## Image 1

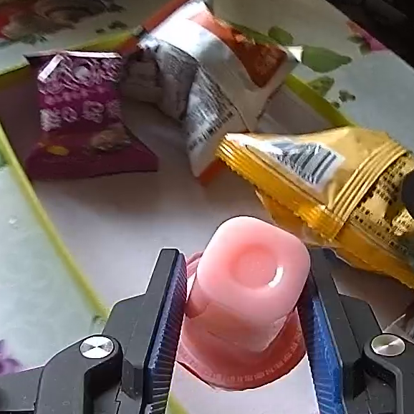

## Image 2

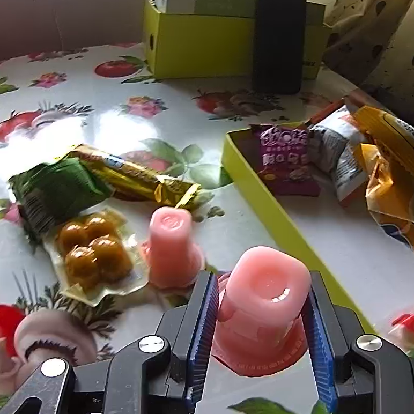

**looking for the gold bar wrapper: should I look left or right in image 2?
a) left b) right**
a

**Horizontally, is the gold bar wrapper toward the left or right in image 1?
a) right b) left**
a

